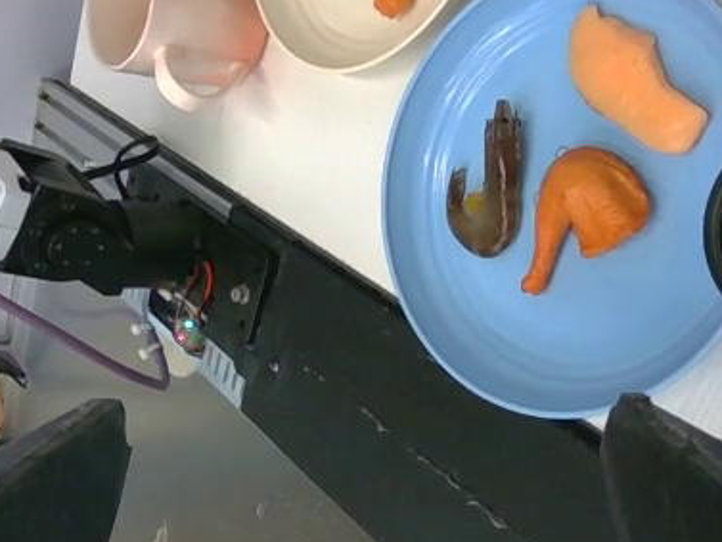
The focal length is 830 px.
Measure the straight-line distance from pixel <405, 192> to pixel <349, 265>.
[A] 18cm [B] 8cm
B

Next: pixel <79, 293> or pixel <405, 192>, which is closer to the camera?
[A] pixel <79, 293> [B] pixel <405, 192>
B

In terms of distance from the camera, by what margin does pixel <276, 117> exceed pixel <479, 106>?
[A] 35cm [B] 22cm [C] 14cm
C

Which one's nearer, pixel <349, 265> or pixel <504, 508>?
[A] pixel <504, 508> [B] pixel <349, 265>
A

What is the depth value of pixel <458, 238>?
[A] 21cm [B] 42cm [C] 10cm
B

How far apart are pixel <276, 117> and pixel <479, 106> in real space, point to point?
[A] 6cm [B] 11cm [C] 4cm [D] 18cm
D

